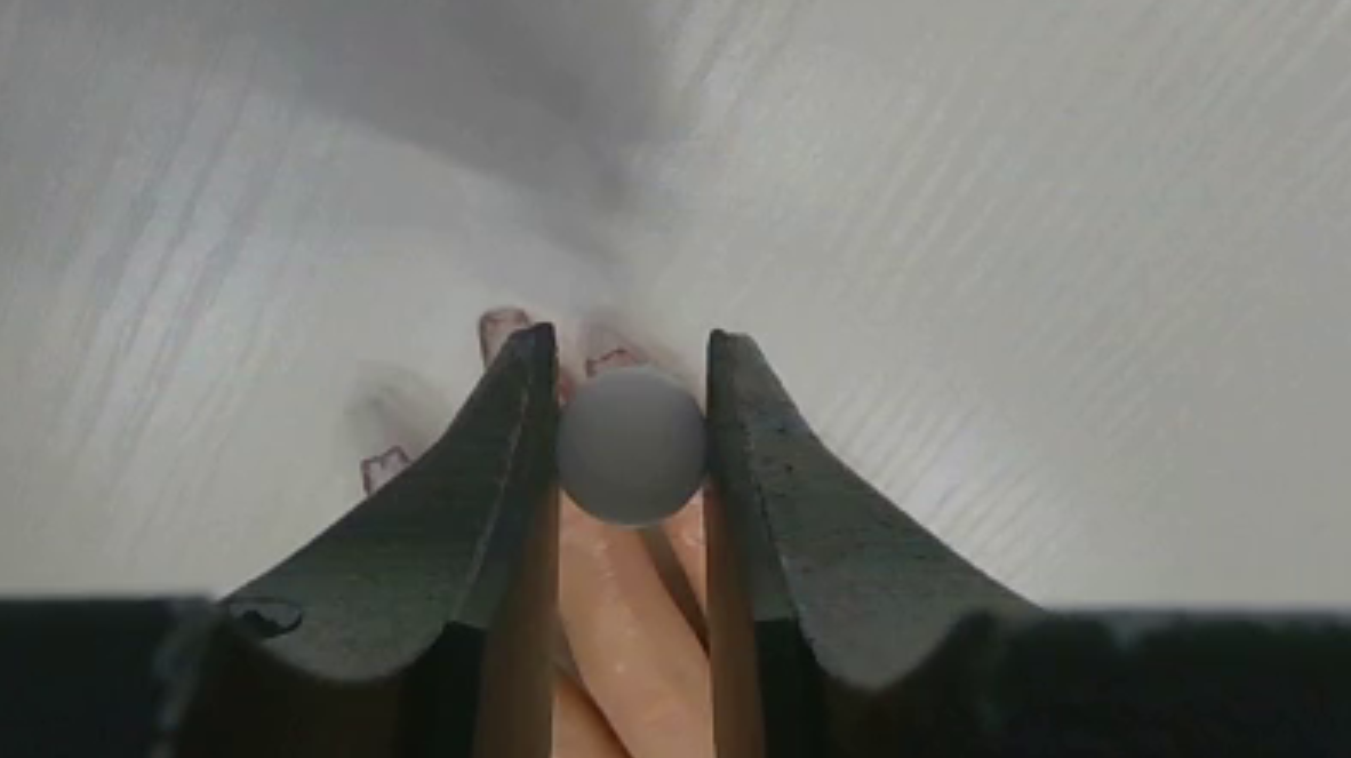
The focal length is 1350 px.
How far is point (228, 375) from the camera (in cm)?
17.2
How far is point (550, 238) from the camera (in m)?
0.17
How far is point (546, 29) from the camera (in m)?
0.15
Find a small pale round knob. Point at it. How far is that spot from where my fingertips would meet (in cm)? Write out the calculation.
Where the fingertips would meet: at (637, 358), depth ≈ 14.9 cm
Small pale round knob: at (632, 430), depth ≈ 12.7 cm
Forward = object depth − fingertip depth = 12.7 − 14.9 = -2.2 cm
Right of the fingertips ≈ 0.0 cm
Down from the fingertips ≈ 0.4 cm
Total distance = √(forward² + right² + down²) = √((-2.2)² + 0.0² + 0.4²) = 2.2 cm
